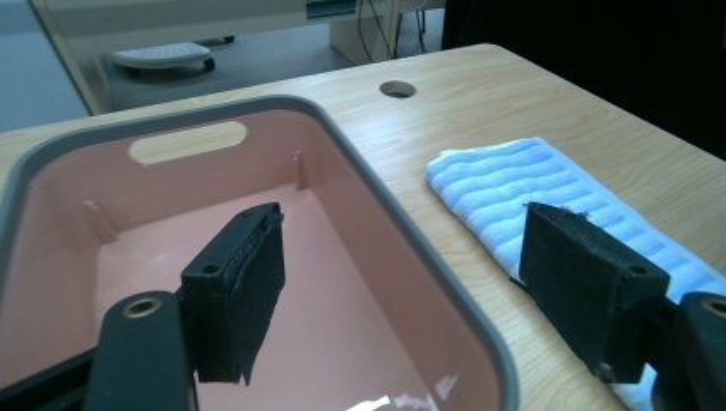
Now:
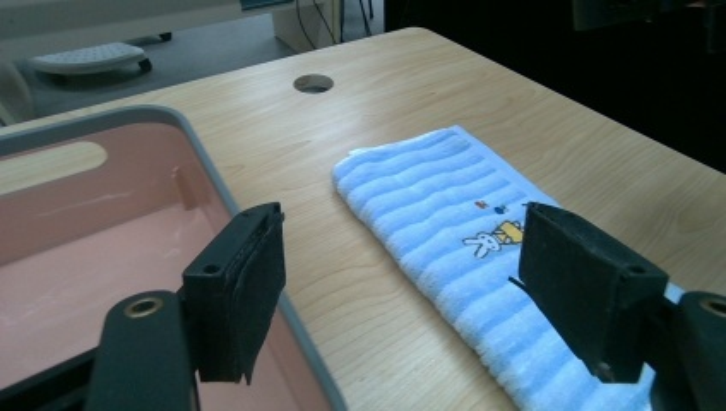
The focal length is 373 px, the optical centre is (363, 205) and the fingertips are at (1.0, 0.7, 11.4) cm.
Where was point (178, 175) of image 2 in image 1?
[299, 158]
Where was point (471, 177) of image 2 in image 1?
[555, 184]
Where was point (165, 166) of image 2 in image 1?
[290, 149]
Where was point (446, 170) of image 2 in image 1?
[530, 176]
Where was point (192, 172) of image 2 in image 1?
[314, 156]
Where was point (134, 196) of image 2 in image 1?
[257, 173]
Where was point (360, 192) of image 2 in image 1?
[455, 188]
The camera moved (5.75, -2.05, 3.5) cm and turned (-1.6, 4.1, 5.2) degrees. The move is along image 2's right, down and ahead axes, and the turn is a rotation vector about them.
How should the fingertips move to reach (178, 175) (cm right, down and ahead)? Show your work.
Same point in image 1: (299, 158)
Lens distortion: small
With the camera's turn undone = (299, 158) rotated by (1.6, -4.1, -5.2) degrees = (266, 154)
Disparity in x = 266 - 178 = 88 px
Pixels from centre = 266 - 363 = -97 px
Depth = (focal length × move right - pixels from centre × move ahead) / disparity = (373 × 5.75 - (-97) × 3.5) / 88 = (2144.75 - (-339.5)) / 88 = 2484.25 / 88 = 28.2 cm
Right of the camera = (x - centre x) × depth / focal length = (178 - 363) × 28.2 / 373 = -14.0 cm
Down from the camera = (y - centre y) × depth / focal length = (175 - 205) × 28.2 / 373 = -2.3 cm
Offset = (right, down, depth) - fingertips = (-14.0, -2.3, 28.2) - (1.0, 0.7, 11.4) = (-15.0, -3.0, 16.8) cm
Would closing now pinch that exact spot? no
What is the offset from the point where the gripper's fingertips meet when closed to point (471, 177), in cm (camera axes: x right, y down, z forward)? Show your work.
Same point in image 1: (555, 184)
Lens distortion: small
With the camera's turn undone = (555, 184) rotated by (1.6, -4.1, -5.2) degrees = (520, 159)
Disparity in x = 520 - 471 = 49 px
Pixels from centre = 520 - 363 = 157 px
Depth = (focal length × move right - pixels from centre × move ahead) / disparity = (373 × 5.75 - 157 × 3.5) / 49 = (2144.75 - 549.5) / 49 = 1595.25 / 49 = 32.6 cm
Right of the camera = (x - centre x) × depth / focal length = (471 - 363) × 32.6 / 373 = 9.4 cm
Down from the camera = (y - centre y) × depth / focal length = (177 - 205) × 32.6 / 373 = -2.4 cm
Offset = (right, down, depth) - fingertips = (9.4, -2.4, 32.6) - (1.0, 0.7, 11.4) = (8.4, -3.1, 21.2) cm
Would closing now pinch that exact spot? no
